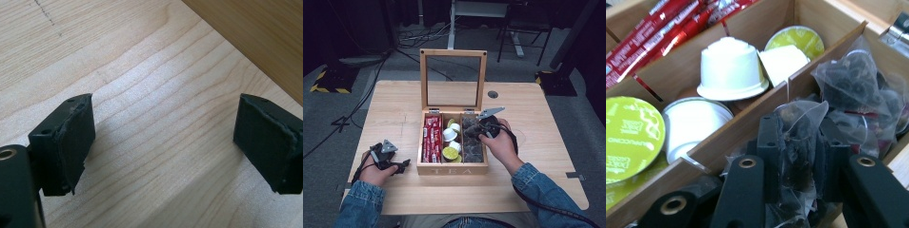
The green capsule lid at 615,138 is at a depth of 12 cm.
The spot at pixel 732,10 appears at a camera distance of 18 cm.
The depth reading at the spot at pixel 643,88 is 15 cm.
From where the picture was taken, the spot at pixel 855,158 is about 7 cm away.
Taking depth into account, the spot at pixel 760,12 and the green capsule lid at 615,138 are 13 cm apart.
